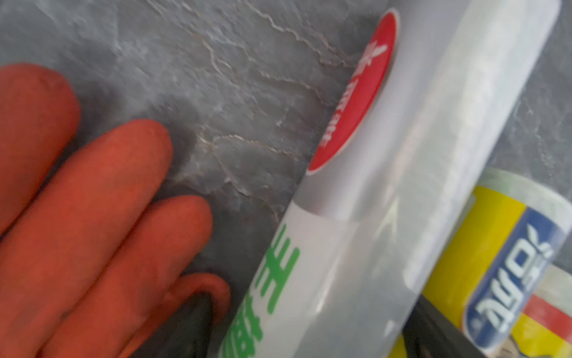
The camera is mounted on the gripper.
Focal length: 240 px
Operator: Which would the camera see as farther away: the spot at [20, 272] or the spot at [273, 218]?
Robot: The spot at [273, 218].
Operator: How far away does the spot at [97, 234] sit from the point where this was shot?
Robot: ~7.3 cm.
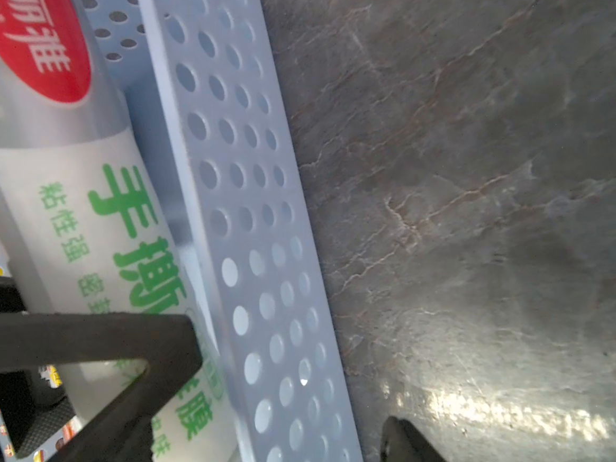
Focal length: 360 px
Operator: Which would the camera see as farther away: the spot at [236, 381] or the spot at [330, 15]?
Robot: The spot at [330, 15].
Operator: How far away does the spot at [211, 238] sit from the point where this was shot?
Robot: ~10.7 cm.
